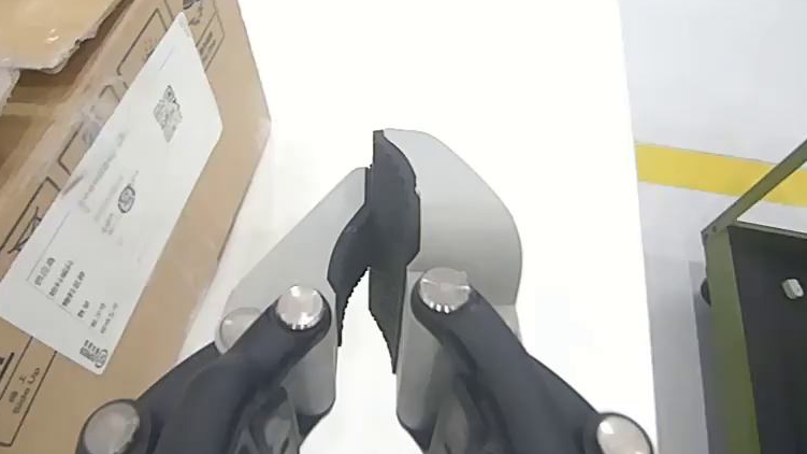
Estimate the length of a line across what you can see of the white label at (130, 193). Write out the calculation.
Actual size ≈ 12.8 cm
Edges: (42, 341), (204, 71)
Size in the image = √((204 - 42)² + (341 - 71)²) = 315 px
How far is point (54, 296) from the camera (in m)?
0.17
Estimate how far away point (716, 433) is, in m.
0.78
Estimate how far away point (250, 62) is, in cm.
29.4
